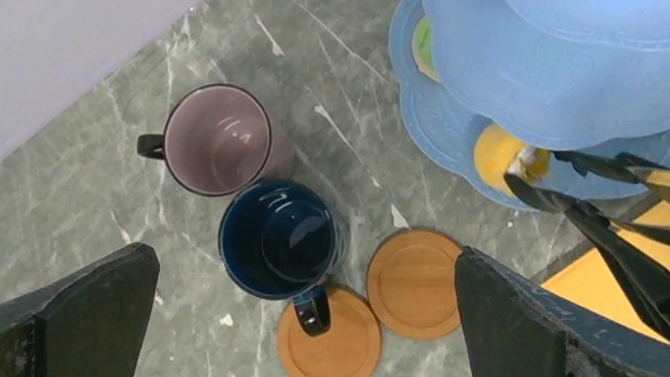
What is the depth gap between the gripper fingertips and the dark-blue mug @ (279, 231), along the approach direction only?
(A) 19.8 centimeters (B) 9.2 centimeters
A
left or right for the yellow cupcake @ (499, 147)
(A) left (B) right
B
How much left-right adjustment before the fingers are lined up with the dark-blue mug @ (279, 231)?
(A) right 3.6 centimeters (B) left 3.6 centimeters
B
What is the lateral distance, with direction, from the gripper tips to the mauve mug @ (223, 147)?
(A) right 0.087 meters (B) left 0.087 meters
B
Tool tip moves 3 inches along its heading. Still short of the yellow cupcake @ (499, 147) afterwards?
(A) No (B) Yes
B
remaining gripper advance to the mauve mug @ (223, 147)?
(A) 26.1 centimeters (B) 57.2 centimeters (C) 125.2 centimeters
A
